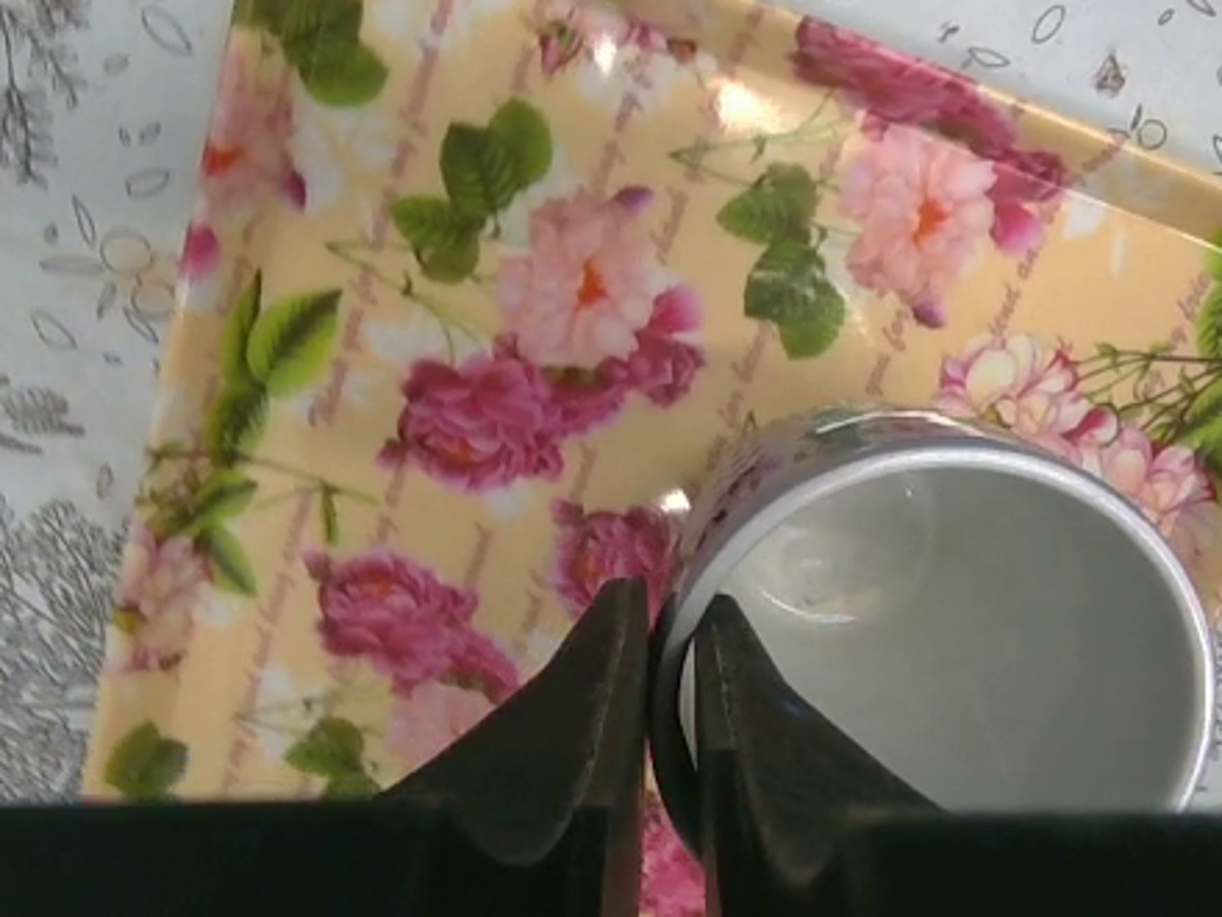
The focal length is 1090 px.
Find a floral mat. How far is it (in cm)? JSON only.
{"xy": [373, 362], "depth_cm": 21.3}
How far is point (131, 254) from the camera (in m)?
0.209
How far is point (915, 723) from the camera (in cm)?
18.3
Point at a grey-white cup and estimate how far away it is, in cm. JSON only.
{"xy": [984, 643], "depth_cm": 17.9}
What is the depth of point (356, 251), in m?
0.207
